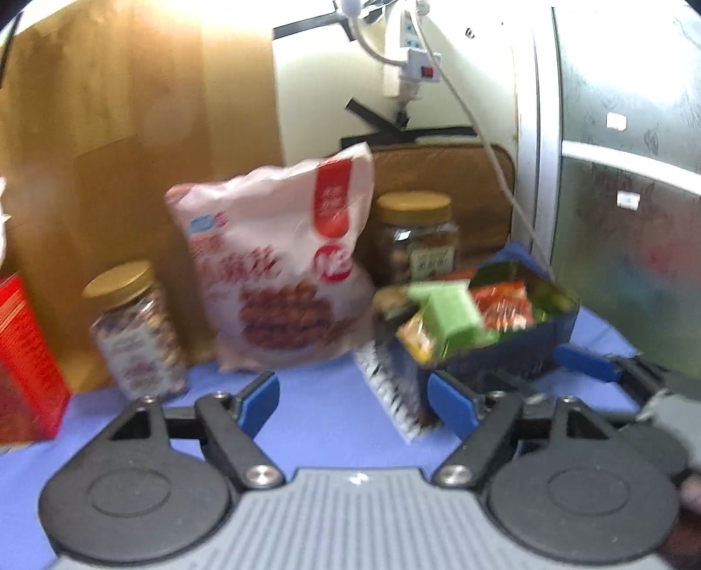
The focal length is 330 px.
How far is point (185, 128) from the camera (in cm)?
30.2
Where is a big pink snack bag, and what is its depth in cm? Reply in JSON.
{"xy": [281, 268], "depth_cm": 33.8}
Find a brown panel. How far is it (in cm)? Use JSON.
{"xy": [460, 184], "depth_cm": 45.6}
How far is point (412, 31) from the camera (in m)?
0.31
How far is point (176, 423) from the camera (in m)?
0.08
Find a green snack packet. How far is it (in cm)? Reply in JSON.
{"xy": [454, 314], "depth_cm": 29.8}
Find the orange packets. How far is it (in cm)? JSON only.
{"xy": [504, 305], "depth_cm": 32.3}
